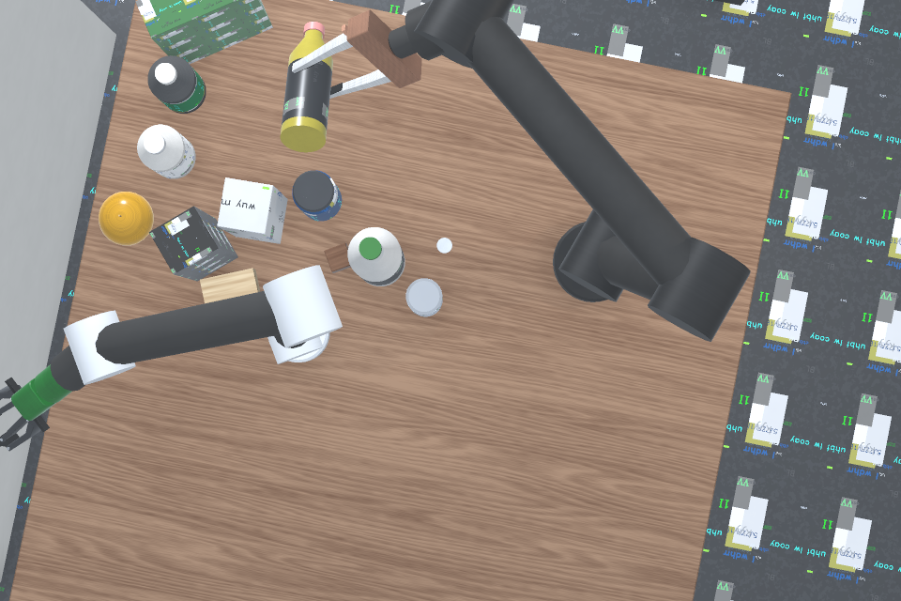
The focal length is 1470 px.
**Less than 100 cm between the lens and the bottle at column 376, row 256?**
no

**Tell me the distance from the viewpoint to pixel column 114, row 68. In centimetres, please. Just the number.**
305

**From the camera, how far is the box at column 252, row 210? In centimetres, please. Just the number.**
208

